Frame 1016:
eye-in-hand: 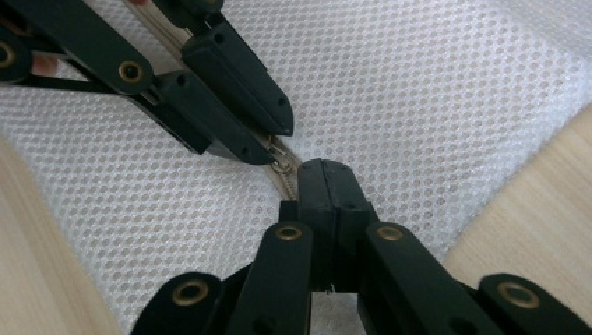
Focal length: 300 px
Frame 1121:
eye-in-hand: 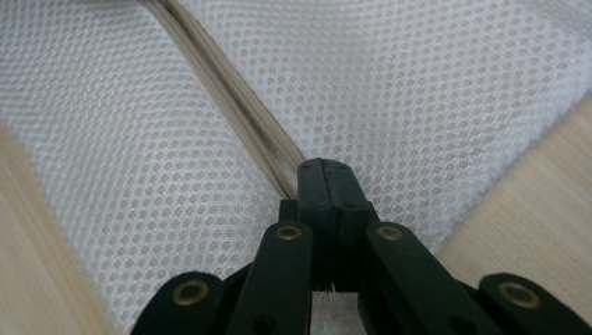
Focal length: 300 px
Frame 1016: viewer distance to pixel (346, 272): 2.6 inches
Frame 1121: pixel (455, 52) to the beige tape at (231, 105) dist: 3.5 inches
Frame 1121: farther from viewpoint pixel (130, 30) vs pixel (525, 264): Pixel (130, 30)
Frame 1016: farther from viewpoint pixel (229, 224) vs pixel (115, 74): Pixel (229, 224)
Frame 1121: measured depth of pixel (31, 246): 4.9 inches
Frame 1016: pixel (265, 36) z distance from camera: 5.1 inches
